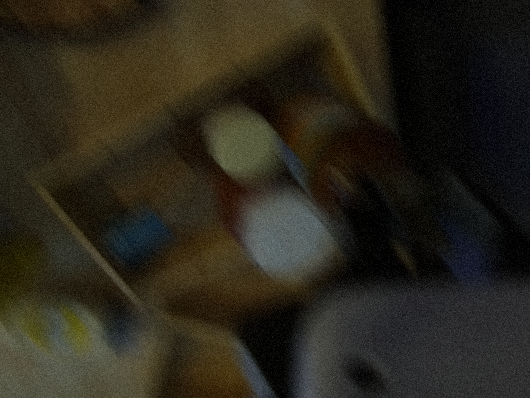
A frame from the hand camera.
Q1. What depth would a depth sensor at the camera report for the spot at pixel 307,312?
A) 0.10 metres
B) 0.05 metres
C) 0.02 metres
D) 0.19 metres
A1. A

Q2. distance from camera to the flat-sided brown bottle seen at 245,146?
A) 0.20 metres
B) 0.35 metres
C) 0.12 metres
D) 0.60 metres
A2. A

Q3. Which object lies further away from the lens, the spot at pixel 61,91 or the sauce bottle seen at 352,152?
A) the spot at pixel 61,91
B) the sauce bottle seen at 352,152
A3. A

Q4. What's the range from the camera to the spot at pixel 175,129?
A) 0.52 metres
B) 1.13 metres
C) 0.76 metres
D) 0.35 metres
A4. D

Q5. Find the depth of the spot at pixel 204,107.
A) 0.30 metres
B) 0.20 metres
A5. A

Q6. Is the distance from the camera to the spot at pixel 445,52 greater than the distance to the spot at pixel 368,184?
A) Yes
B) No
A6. A

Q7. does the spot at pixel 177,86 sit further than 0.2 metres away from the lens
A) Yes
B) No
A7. A

